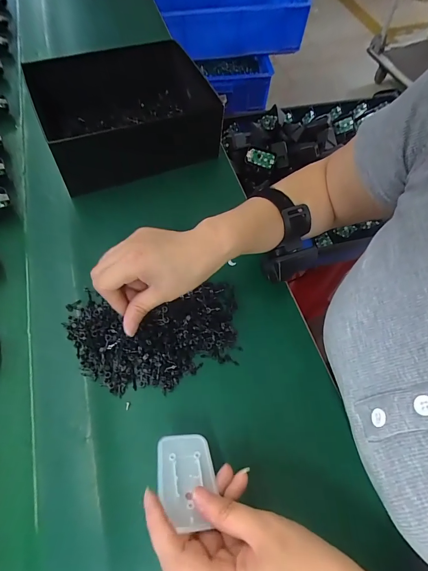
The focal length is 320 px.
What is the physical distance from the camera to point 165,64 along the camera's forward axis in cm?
48.6

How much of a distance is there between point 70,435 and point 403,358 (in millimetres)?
293

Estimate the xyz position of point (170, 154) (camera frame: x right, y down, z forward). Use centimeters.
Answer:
(-6.2, -18.4, 45.5)

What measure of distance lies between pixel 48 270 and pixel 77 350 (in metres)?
0.118

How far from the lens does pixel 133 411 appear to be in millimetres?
319

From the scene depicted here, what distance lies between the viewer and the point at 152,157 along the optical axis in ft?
1.481

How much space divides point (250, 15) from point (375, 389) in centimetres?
107.3

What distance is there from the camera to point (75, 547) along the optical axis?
268 mm

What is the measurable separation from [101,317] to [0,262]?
6.06 inches

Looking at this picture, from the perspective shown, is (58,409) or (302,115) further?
(302,115)

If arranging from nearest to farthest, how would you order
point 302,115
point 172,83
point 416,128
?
point 416,128, point 172,83, point 302,115

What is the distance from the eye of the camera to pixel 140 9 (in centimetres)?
78.9

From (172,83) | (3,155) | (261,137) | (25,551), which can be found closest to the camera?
(25,551)

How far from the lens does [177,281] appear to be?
0.297 meters

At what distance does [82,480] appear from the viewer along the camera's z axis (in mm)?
291

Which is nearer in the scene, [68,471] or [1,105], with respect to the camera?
[68,471]

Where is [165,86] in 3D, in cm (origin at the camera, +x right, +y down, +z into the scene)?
(-7.7, -31.8, 51.6)

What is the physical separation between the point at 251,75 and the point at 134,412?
1056mm

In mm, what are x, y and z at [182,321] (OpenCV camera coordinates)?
(-35, 39, 353)

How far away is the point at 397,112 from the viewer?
248 millimetres

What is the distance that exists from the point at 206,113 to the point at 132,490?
1.409 feet

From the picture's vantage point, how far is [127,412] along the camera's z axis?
318mm

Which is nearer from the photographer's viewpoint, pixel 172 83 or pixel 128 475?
pixel 128 475
